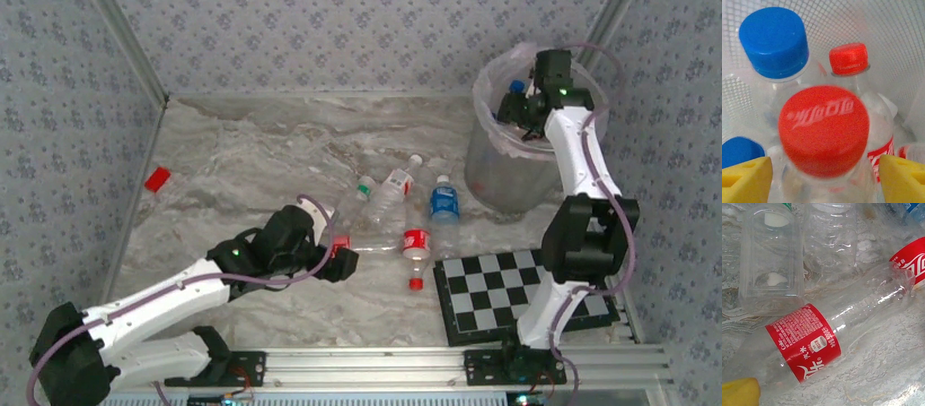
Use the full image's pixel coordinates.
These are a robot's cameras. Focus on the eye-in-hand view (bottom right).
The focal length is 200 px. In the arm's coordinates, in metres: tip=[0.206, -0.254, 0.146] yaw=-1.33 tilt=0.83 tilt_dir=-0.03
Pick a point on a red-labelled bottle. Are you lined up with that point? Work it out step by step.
Red-labelled bottle: at (803, 344)
Where the gripper would land if it went straight down: (820, 385)
Gap right in the image ≈ -0.024 m
Gap up in the image ≈ 0.032 m
Image right, in the arm's axes = (cos(yaw), sin(yaw)) = (cos(-1.33), sin(-1.33)) = (0.238, -0.971)
Image up, in the arm's axes = (-sin(yaw), cos(yaw)) = (0.971, 0.238)
Move = gap right × image right + gap up × image up = -0.024 × (0.238, -0.971) + 0.032 × (0.971, 0.238) = (0.025, 0.031) m
New position = tip + move = (0.206, -0.254) + (0.025, 0.031) = (0.231, -0.223) m
Length of the move = √(0.025² + 0.031²) = 0.040 m
Lined up (within 0.02 m)? 0.040 ≥ 0.02, so no
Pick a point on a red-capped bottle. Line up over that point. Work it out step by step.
Red-capped bottle: at (924, 264)
Where the gripper would land if it went straight down: (820, 385)
Gap right in the image ≈ 0.104 m
Gap up in the image ≈ 0.131 m
Image right, in the arm's axes = (cos(yaw), sin(yaw)) = (cos(-1.33), sin(-1.33)) = (0.238, -0.971)
Image up, in the arm's axes = (-sin(yaw), cos(yaw)) = (0.971, 0.238)
Move = gap right × image right + gap up × image up = 0.104 × (0.238, -0.971) + 0.131 × (0.971, 0.238) = (0.152, -0.070) m
New position = tip + move = (0.206, -0.254) + (0.152, -0.070) = (0.358, -0.324) m
Length of the move = √(0.152² + (-0.070)²) = 0.167 m
Lined up before moving (within 0.02 m)? 0.167 ≥ 0.02, so no
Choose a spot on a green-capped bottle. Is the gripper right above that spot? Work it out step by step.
Green-capped bottle: at (770, 250)
Where the gripper would land if it went straight down: (820, 385)
Gap right in the image ≈ -0.061 m
Gap up in the image ≈ 0.120 m
Image right, in the arm's axes = (cos(yaw), sin(yaw)) = (cos(-1.33), sin(-1.33)) = (0.238, -0.971)
Image up, in the arm's axes = (-sin(yaw), cos(yaw)) = (0.971, 0.238)
Move = gap right × image right + gap up × image up = -0.061 × (0.238, -0.971) + 0.120 × (0.971, 0.238) = (0.102, 0.088) m
New position = tip + move = (0.206, -0.254) + (0.102, 0.088) = (0.308, -0.166) m
Length of the move = √(0.102² + 0.088²) = 0.135 m
Lined up (within 0.02 m)? 0.135 ≥ 0.02, so no
